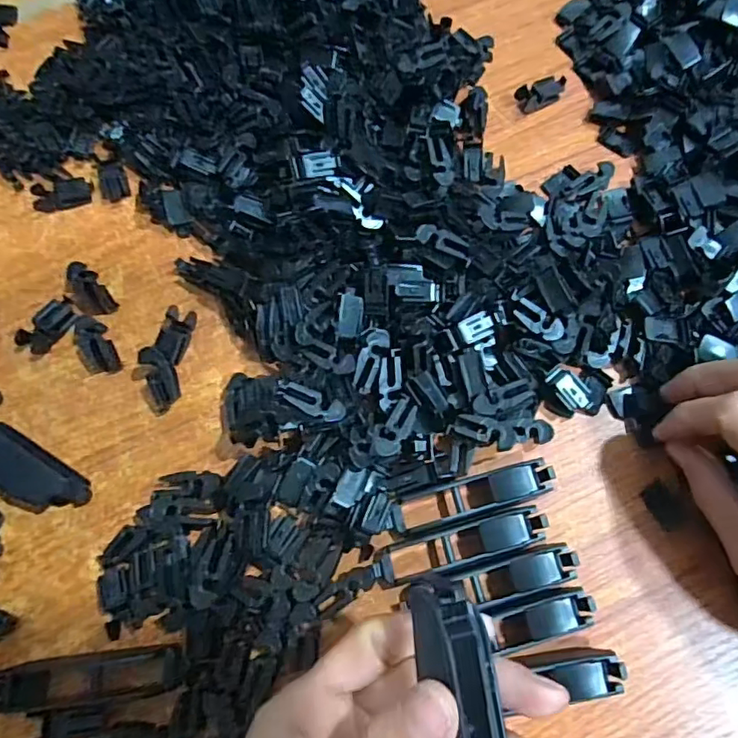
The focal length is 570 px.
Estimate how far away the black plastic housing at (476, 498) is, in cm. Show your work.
Opposite edges: (403, 520), (554, 471)
Real size ≈ 7.0 cm
Size in the image = √((554 − 403)² + (520 − 471)²) = 159 px
Depth = focal length × real size ÷ size in the image = 570 × 7.0 ÷ 159 = 25.1 cm
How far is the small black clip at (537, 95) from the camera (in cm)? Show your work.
Opposite edges: (515, 101), (567, 81)
Real size ≈ 3.1 cm
Size in the image = √((567 − 515)² + (101 − 81)²) = 56 px
Depth = focal length × real size ÷ size in the image = 570 × 3.1 ÷ 56 = 31.6 cm
